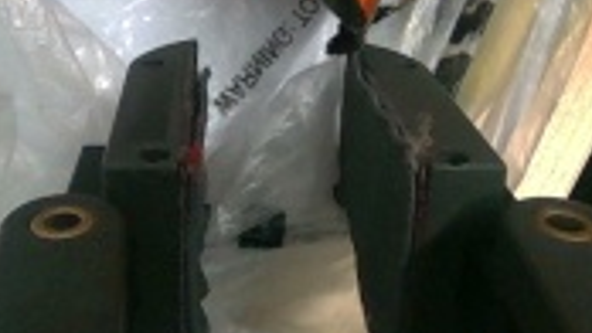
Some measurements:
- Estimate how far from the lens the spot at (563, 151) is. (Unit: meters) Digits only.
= 0.145
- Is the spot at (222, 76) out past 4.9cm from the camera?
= Yes.
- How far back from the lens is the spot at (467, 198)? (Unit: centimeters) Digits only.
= 7.7
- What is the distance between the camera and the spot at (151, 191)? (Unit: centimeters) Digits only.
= 7.6
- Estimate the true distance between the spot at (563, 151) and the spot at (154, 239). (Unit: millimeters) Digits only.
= 94
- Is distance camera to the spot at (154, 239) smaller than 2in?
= No.
